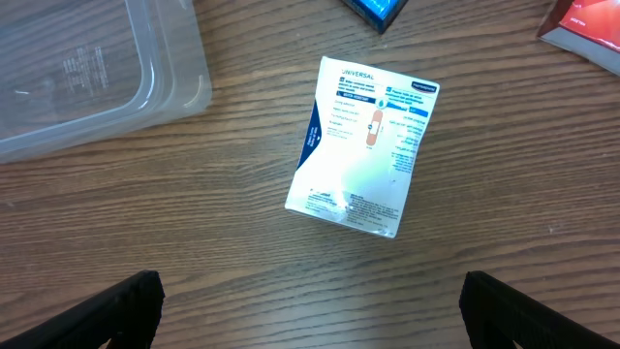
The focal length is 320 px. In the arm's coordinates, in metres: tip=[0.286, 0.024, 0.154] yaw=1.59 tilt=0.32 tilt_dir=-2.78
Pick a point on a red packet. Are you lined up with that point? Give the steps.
Red packet: at (579, 28)
Spot straight below the gripper: (328, 202)
Offset right in the image ≈ 0.155 m
Offset up in the image ≈ 0.112 m
Image right, in the arm's axes = (cos(yaw), sin(yaw)) = (cos(1.59), sin(1.59)) = (-0.019, 1.000)
Image up, in the arm's axes = (-sin(yaw), cos(yaw)) = (-1.000, -0.019)
Move = offset right * image right + offset up * image up = 0.155 * (-0.019, 1.000) + 0.112 * (-1.000, -0.019) = (-0.115, 0.153) m
Goal = tip + move = (0.286, 0.024) + (-0.115, 0.153) = (0.171, 0.177) m
Length of the move = sqrt((-0.115)^2 + 0.153^2) = 0.191 m
Lined up (within 0.02 m)? 0.191 >= 0.02, so no
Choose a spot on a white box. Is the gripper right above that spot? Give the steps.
White box: at (373, 103)
Spot straight below the gripper: (328, 202)
Offset right in the image ≈ 0.029 m
Offset up in the image ≈ 0.066 m
Image right, in the arm's axes = (cos(yaw), sin(yaw)) = (cos(1.59), sin(1.59)) = (-0.019, 1.000)
Image up, in the arm's axes = (-sin(yaw), cos(yaw)) = (-1.000, -0.019)
Move = offset right * image right + offset up * image up = 0.029 * (-0.019, 1.000) + 0.066 * (-1.000, -0.019) = (-0.067, 0.028) m
Goal = tip + move = (0.286, 0.024) + (-0.067, 0.028) = (0.219, 0.052) m
Length of the move = sqrt((-0.067)^2 + 0.028^2) = 0.073 m
Lined up (within 0.02 m)? 0.073 >= 0.02, so no
